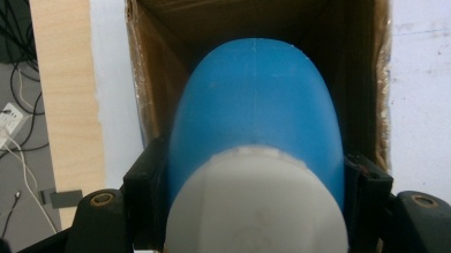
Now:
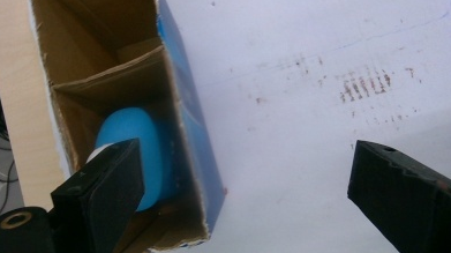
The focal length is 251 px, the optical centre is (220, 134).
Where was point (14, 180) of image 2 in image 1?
[40, 114]
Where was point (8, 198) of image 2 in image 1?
[33, 130]
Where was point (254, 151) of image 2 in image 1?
hidden
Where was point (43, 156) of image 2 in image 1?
[78, 101]
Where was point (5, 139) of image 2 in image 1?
[34, 68]
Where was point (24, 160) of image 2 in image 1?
[55, 102]
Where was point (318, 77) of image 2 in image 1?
out of view
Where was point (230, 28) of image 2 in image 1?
out of view
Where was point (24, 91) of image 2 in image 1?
[62, 12]
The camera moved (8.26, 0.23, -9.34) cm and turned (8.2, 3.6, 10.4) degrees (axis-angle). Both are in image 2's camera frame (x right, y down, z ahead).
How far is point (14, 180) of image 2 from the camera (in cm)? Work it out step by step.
In image 1: (40, 114)
Lens distortion: small
Without the rotation = (40, 114) rotated by (-8.2, -3.6, -10.4) degrees = (16, 186)
Shift in y = 186 - 180 = 6 px, too small to triangulate
Estimated depth ≈ 106.3 cm
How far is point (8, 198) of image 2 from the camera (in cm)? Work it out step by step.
In image 1: (33, 130)
Lens distortion: small
Without the rotation = (33, 130) rotated by (-8.2, -3.6, -10.4) degrees = (9, 205)
Shift in y = 205 - 198 = 7 px, too small to triangulate
Estimated depth ≈ 106.1 cm
